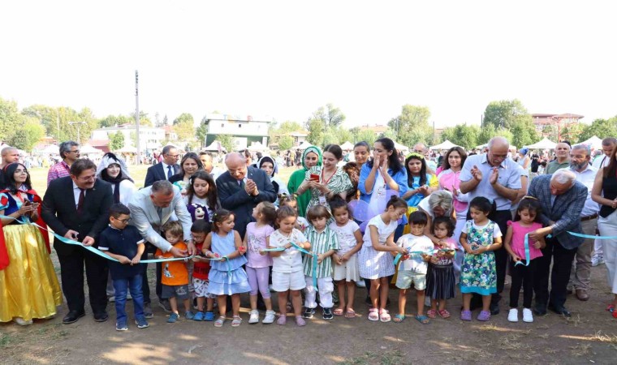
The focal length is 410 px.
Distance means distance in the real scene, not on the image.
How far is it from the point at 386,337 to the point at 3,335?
3947mm

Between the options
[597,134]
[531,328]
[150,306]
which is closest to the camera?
[531,328]

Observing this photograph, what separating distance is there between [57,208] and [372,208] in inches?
139

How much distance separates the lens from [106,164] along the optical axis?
17.1ft

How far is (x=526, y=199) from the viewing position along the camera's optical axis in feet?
14.8

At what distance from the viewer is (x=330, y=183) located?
5.05 metres

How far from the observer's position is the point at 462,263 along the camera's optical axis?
4.70 meters

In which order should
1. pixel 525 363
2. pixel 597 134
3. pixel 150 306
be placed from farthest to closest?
pixel 597 134 > pixel 150 306 > pixel 525 363

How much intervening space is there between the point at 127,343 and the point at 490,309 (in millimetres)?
3925

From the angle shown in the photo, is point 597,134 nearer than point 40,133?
Yes

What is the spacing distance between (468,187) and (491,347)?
1.74 metres

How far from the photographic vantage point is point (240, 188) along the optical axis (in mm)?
4910

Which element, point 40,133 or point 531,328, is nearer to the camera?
point 531,328

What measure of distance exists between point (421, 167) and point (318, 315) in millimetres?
2428

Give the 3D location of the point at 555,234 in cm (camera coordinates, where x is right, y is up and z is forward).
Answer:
(267, -56, 446)

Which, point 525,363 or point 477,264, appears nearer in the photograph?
point 525,363

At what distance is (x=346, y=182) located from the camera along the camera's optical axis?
5.10m

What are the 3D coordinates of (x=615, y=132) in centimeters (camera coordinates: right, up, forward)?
(3751, 609, 5034)

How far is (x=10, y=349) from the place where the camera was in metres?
3.96

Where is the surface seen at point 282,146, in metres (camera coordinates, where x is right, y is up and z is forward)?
(-4.46, 6.30, 71.88)

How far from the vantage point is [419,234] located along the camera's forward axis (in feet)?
15.1

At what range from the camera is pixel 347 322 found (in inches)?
179

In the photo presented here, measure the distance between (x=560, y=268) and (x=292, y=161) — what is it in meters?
39.3
